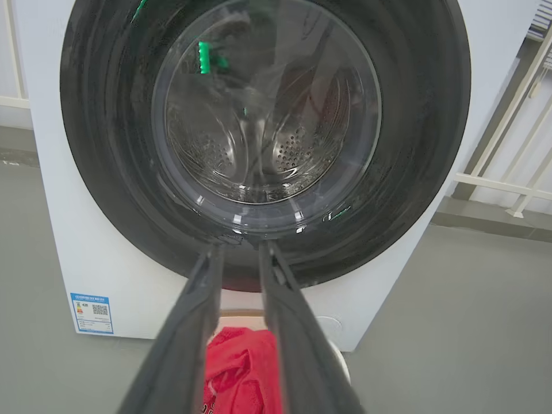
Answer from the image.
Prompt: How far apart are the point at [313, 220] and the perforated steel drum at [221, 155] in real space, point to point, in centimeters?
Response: 16.3 cm

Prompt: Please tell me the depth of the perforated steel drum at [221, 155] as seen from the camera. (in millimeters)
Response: 390 mm

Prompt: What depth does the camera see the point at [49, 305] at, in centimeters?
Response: 52.8 cm

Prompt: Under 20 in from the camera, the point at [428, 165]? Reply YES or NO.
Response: YES

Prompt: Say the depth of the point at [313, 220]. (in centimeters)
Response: 41.9 cm

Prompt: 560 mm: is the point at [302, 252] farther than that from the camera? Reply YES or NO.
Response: NO

